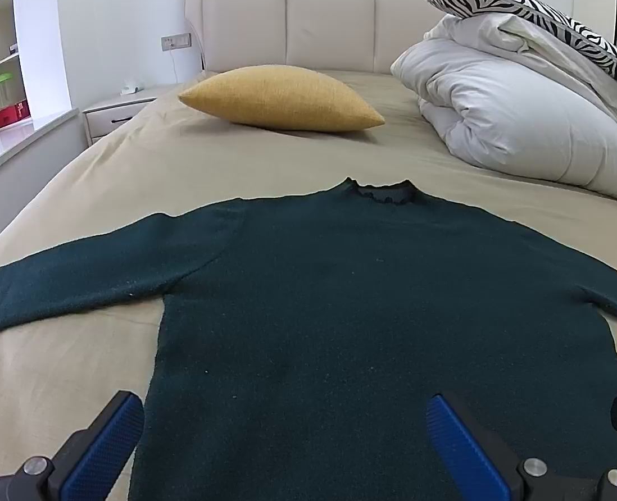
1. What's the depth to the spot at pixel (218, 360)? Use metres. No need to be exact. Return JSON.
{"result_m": 0.24}
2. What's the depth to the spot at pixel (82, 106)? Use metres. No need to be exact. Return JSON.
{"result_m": 1.66}
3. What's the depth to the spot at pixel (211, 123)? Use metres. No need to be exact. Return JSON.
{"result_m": 0.80}
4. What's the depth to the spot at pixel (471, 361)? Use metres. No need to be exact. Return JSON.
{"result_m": 0.25}
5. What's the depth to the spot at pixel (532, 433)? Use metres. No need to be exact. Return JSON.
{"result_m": 0.20}
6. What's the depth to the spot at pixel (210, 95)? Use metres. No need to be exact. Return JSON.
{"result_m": 0.68}
